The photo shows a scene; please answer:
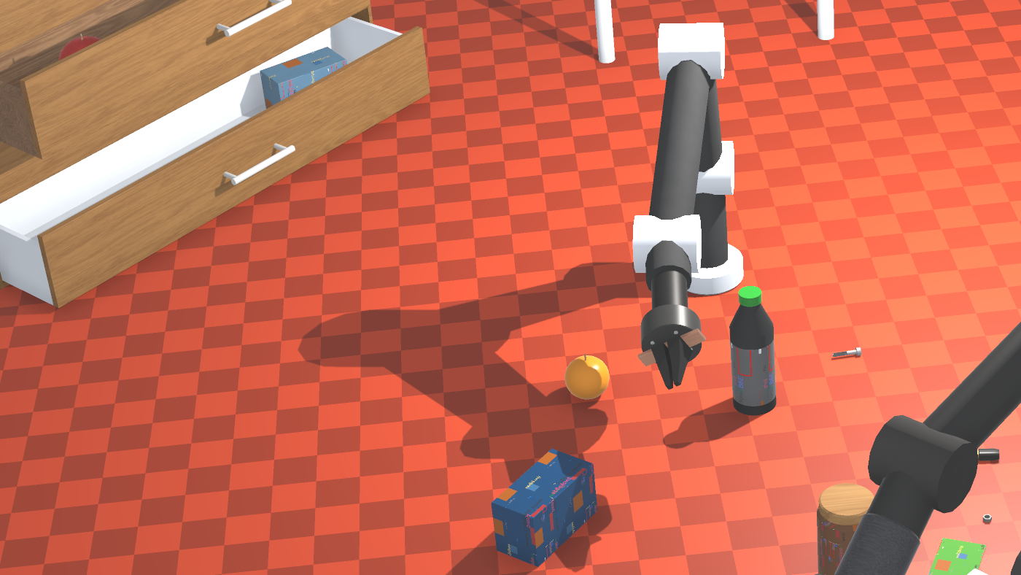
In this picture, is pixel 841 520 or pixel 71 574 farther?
pixel 71 574

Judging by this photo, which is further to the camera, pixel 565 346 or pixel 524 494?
pixel 565 346

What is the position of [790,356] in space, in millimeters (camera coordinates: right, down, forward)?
(385, 95, 3159)

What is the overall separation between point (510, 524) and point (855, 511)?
0.431 m

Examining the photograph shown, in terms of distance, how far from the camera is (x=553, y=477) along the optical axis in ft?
9.350

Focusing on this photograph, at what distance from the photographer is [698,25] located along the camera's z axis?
304.9cm

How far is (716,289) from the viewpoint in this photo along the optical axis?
129.89 inches

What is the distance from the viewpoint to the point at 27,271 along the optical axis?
135.56 inches

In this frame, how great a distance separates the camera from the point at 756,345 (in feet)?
9.814

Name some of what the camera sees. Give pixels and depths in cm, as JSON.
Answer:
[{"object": "plug", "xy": [988, 454], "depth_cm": 291.6}, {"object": "bottle", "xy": [752, 355], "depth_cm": 299.9}]

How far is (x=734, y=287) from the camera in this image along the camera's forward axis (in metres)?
3.311

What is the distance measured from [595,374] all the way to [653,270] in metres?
0.213

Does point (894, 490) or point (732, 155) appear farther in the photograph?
point (732, 155)

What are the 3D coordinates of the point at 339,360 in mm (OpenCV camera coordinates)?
(-242, 104, 3252)

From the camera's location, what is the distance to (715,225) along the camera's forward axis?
326.9cm

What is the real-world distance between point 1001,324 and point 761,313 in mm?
402

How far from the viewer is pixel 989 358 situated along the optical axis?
226.3 centimetres

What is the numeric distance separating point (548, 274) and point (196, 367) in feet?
1.758
